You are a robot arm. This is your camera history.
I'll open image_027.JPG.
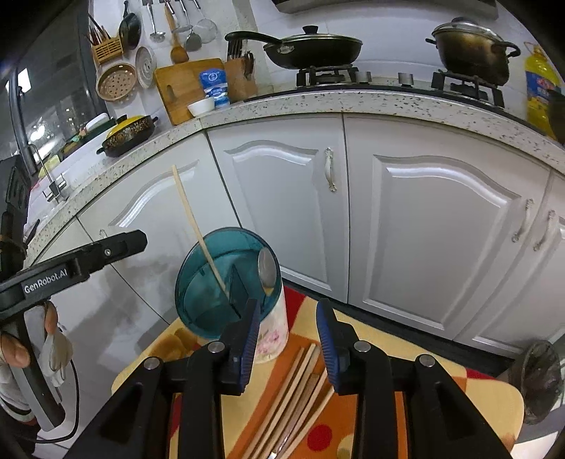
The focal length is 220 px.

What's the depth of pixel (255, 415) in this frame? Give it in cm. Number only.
21.1
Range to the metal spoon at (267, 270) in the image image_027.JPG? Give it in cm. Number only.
19.3
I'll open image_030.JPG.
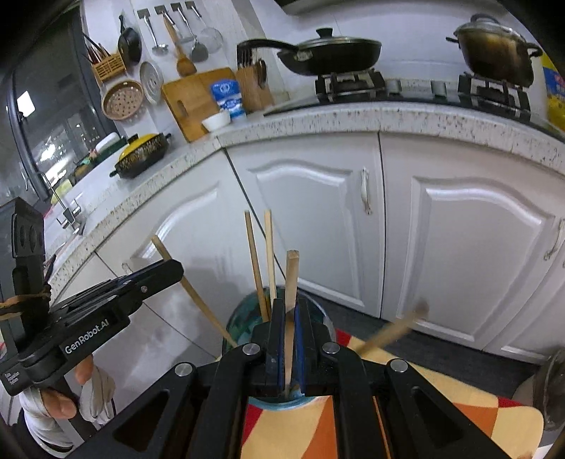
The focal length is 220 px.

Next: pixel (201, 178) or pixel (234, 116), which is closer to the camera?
pixel (201, 178)
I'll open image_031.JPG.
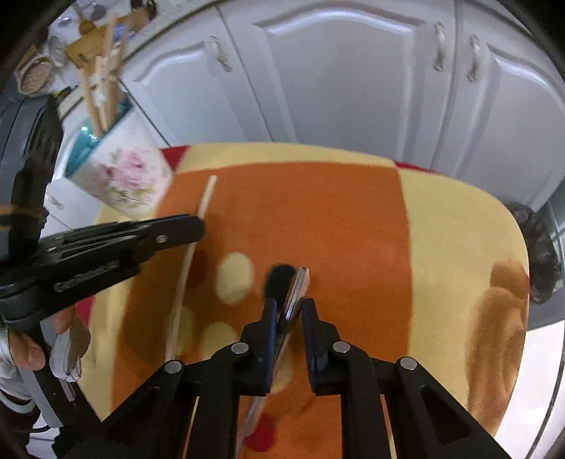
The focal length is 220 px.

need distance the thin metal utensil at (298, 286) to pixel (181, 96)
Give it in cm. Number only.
66.5
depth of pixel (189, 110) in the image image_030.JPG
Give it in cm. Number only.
65.3
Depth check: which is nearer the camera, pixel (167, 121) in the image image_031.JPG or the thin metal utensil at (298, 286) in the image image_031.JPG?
thin metal utensil at (298, 286) in the image image_031.JPG
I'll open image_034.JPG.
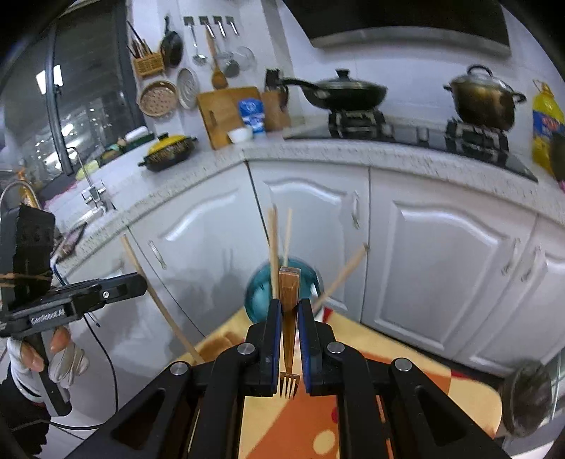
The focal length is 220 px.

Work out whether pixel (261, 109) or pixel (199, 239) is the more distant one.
pixel (261, 109)
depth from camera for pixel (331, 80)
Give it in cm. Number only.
54.4
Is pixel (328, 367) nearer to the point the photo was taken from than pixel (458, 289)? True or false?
true
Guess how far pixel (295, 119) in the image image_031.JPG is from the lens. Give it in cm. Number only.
48.0
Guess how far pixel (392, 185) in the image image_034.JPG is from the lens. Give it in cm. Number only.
45.5
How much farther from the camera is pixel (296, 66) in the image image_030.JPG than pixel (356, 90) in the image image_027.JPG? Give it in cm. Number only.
15.0
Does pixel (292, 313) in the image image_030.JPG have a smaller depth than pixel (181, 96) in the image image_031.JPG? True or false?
true
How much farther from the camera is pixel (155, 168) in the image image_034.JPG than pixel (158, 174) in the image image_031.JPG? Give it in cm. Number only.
57.3
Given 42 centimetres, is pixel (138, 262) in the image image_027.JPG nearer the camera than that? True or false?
false
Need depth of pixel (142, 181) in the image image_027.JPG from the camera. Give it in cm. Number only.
48.6
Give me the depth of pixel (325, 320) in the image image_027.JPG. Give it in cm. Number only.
10.3
